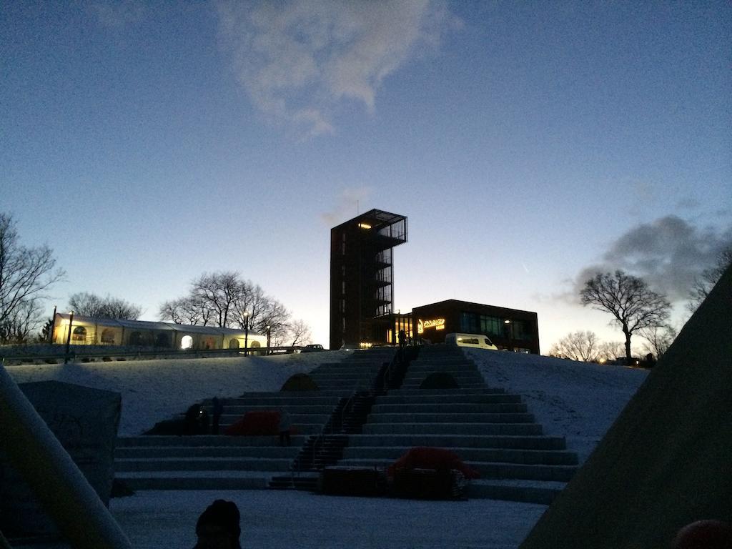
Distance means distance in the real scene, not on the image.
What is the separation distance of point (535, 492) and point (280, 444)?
25.7 feet

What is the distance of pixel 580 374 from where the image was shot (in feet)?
82.2

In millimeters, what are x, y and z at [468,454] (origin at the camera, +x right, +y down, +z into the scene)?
(2710, 4769, 14094)

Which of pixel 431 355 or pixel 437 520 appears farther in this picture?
pixel 431 355

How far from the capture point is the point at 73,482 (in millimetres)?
1284

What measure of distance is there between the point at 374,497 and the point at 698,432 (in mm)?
10699

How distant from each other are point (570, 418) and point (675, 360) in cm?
1554

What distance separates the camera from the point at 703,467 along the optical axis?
203cm

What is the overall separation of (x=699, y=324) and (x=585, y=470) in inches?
37.2

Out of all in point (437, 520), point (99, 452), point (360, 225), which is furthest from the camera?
point (360, 225)

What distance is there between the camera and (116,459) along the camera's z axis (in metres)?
15.2

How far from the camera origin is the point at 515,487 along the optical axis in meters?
11.4

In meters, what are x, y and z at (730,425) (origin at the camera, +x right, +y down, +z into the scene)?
(1.41, 0.58, 2.06)

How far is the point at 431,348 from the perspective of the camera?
87.4ft

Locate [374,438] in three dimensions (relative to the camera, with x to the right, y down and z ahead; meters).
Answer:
(0.26, 4.86, 15.79)

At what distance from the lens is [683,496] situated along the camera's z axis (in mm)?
2010

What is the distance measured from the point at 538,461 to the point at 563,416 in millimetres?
4144

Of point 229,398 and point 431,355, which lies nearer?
point 229,398

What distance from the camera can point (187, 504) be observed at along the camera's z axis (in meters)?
10.3

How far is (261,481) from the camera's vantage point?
43.4 feet

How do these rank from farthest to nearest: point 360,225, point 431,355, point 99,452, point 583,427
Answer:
point 360,225 > point 431,355 > point 583,427 > point 99,452

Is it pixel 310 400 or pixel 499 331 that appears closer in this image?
pixel 310 400

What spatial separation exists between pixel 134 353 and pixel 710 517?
26589 mm
